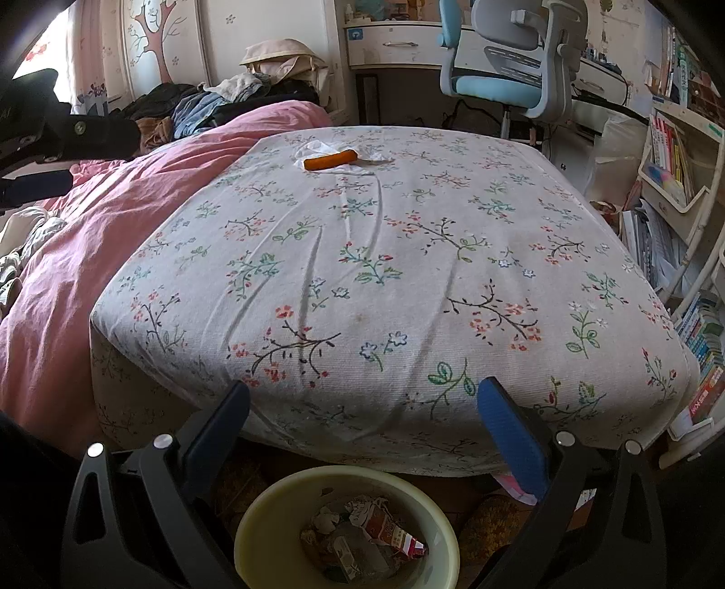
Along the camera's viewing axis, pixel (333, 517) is 13 in out.
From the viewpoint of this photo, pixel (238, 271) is 7 in away.
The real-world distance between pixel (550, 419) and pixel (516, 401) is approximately 1 in.
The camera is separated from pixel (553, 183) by 10 in.
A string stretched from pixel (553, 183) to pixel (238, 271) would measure 14 in.
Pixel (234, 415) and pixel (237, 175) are 13 in apart.
